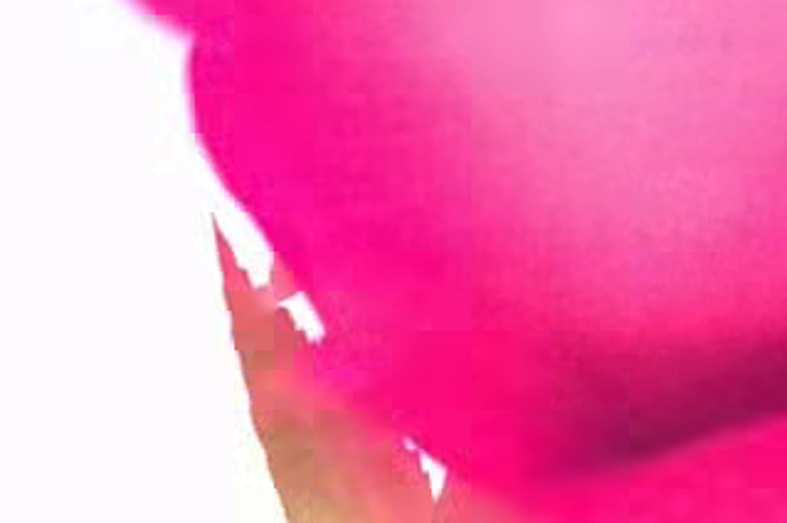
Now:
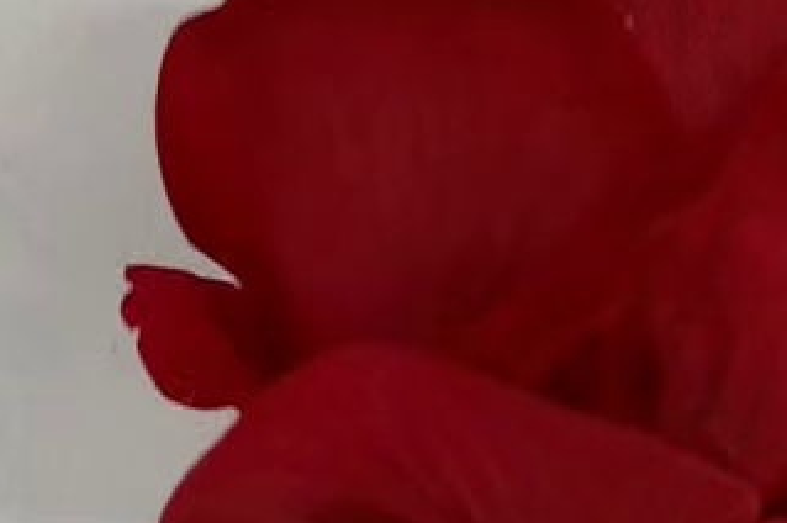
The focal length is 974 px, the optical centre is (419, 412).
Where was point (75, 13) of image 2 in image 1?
out of view
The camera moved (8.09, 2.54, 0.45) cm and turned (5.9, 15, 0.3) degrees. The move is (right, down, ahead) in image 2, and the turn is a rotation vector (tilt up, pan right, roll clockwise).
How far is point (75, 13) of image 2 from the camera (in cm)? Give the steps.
In image 1: out of view, so can't triangulate
Depth by eye ≈ 11.3 cm
